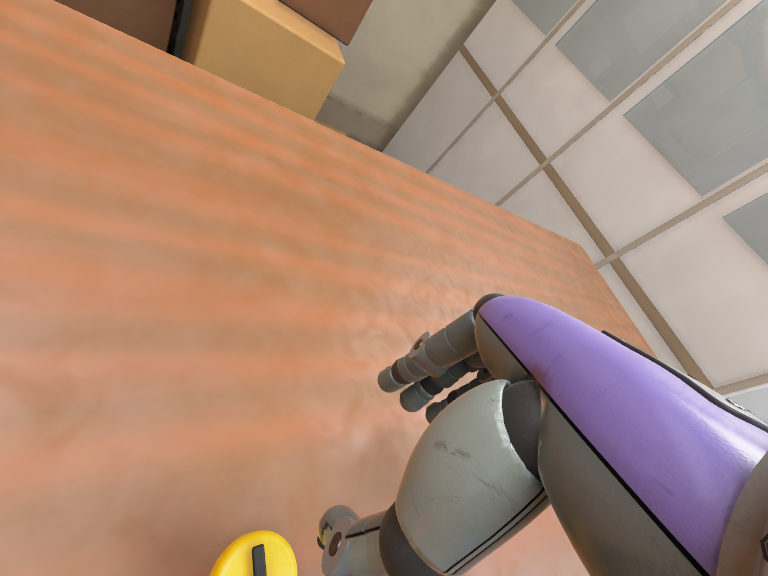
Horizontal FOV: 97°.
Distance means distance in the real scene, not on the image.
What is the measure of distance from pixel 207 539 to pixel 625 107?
186.7 cm

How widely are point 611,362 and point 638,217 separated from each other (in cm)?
161.1

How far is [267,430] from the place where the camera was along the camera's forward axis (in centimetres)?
21.4

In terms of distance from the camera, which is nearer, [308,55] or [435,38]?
[308,55]

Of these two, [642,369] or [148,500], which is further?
[148,500]

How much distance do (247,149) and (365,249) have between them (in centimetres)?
15.7

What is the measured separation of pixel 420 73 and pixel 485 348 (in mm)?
2787

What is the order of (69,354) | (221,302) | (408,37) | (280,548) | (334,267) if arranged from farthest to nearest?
(408,37) → (334,267) → (221,302) → (69,354) → (280,548)

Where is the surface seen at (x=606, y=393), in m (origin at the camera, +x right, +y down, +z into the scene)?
(0.041, 0.019, 0.062)

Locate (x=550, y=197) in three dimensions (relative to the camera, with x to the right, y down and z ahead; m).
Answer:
(0.788, -0.428, 1.614)

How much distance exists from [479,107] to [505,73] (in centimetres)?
20.4

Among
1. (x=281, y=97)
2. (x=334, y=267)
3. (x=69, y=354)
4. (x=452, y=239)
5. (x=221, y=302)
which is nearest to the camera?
(x=69, y=354)

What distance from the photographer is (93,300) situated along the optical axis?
0.641 ft

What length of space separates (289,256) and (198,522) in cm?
19.7

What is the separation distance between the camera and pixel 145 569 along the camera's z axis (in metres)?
0.152

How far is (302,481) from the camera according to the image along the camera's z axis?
21.0 centimetres

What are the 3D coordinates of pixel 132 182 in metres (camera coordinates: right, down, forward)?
(-0.184, -0.077, 0.250)

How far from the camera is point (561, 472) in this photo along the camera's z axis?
0.060 meters

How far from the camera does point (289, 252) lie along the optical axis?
0.306 m

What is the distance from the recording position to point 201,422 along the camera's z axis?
19.5 cm

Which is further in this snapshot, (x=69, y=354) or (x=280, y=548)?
(x=69, y=354)

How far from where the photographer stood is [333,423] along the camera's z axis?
243 mm

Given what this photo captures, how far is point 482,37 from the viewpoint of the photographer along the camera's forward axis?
2035 millimetres
